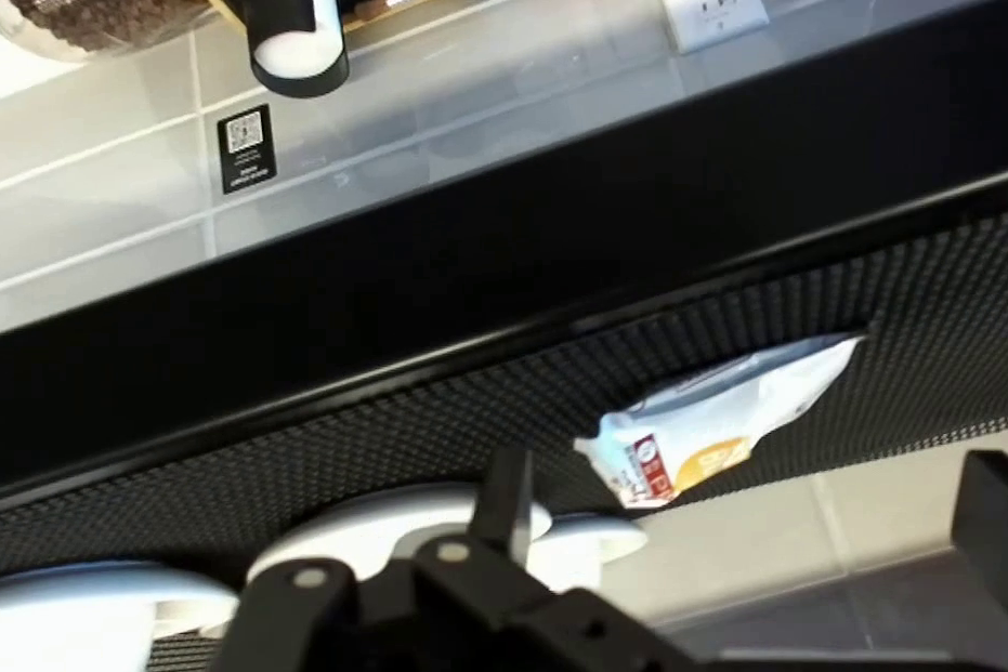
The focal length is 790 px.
Prompt: Longest side of the white sachet — how long?
[A] 15.2 centimetres
[B] 8.1 centimetres
Response: B

Prompt: Depth of the white sachet from the viewer?
[A] 23.4 centimetres
[B] 49.7 centimetres
Response: A

Prompt: Tell me the distance between the camera and the cabinet.
[A] 19.5 centimetres
[B] 39.7 centimetres
Response: A

